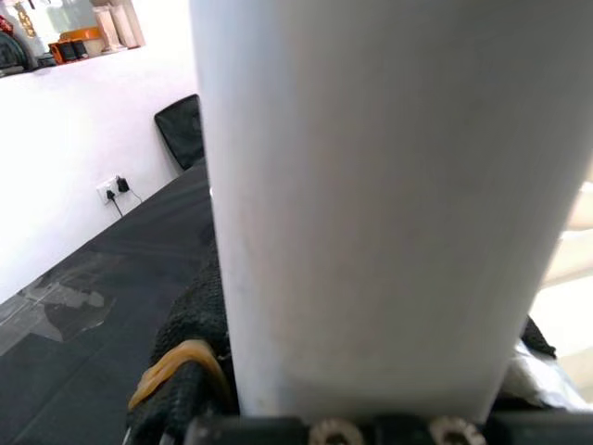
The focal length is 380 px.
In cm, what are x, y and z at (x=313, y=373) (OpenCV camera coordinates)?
(0.3, 2.5, 6.1)

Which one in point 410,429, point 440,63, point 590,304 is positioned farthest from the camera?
point 590,304

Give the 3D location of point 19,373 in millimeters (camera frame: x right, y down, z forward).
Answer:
(-186, 102, 255)

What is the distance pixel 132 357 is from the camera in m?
0.253

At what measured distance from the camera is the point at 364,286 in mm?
52

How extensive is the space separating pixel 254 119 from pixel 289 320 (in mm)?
30

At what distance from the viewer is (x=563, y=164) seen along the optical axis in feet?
0.152

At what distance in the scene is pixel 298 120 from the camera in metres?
0.044

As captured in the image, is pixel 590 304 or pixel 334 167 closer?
pixel 334 167

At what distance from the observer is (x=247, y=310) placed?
61 mm

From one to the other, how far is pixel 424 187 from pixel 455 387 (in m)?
0.038

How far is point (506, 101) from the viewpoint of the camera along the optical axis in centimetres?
4.1

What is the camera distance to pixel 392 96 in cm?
4.1

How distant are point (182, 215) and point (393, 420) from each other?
39.3 cm

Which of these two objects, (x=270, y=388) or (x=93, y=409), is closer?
(x=270, y=388)

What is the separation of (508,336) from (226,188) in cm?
5.2

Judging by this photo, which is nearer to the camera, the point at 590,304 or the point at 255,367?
the point at 255,367

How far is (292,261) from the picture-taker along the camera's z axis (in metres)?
0.053

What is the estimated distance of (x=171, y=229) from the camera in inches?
15.76

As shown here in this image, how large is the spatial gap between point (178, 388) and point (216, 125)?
0.160ft

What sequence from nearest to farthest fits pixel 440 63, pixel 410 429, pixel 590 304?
pixel 440 63
pixel 410 429
pixel 590 304

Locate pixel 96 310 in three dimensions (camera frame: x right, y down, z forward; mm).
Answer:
(-160, 71, 302)
